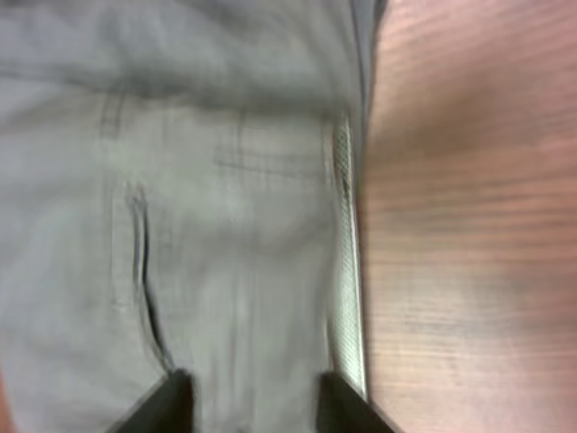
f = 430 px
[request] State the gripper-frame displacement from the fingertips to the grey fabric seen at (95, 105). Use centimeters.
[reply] 8.9cm left, 3.8cm up, 17.1cm forward
